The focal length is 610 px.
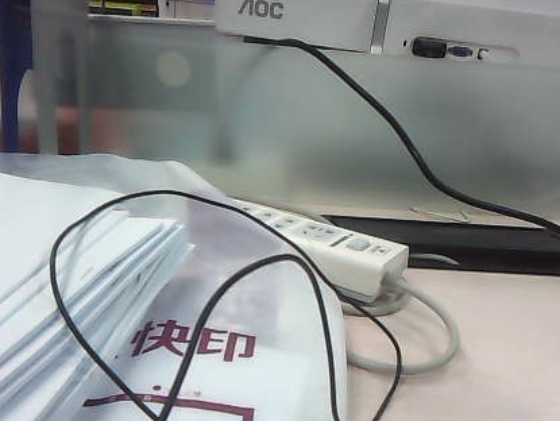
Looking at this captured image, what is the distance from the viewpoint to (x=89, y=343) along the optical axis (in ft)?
0.99

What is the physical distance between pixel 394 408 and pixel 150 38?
416 mm

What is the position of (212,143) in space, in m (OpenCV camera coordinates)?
(-0.071, -0.070, 0.652)

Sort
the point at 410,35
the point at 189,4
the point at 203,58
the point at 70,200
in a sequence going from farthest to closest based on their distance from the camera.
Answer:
1. the point at 189,4
2. the point at 410,35
3. the point at 203,58
4. the point at 70,200

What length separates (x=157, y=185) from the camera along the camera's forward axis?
18.46 inches

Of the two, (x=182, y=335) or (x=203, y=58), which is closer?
(x=182, y=335)

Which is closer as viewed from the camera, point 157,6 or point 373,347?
point 373,347

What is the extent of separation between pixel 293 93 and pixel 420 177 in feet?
0.56

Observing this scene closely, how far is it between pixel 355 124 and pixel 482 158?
14.8cm

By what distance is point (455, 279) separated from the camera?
0.54 meters

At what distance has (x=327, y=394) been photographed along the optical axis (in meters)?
0.34

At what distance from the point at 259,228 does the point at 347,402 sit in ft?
0.51

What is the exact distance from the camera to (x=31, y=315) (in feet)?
0.95

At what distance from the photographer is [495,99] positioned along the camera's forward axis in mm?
651

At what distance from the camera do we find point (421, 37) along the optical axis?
780 millimetres

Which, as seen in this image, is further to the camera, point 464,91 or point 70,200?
point 464,91

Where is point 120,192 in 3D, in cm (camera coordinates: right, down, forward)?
(-11.7, -1.3, 45.2)

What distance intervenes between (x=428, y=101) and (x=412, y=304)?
24.8 cm

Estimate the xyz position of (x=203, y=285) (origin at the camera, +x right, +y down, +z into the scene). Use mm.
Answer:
(-52, 51, 414)

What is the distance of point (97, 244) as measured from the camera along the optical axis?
35.5cm

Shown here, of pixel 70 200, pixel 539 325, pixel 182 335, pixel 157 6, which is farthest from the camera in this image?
pixel 157 6

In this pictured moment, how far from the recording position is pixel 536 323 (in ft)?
1.58
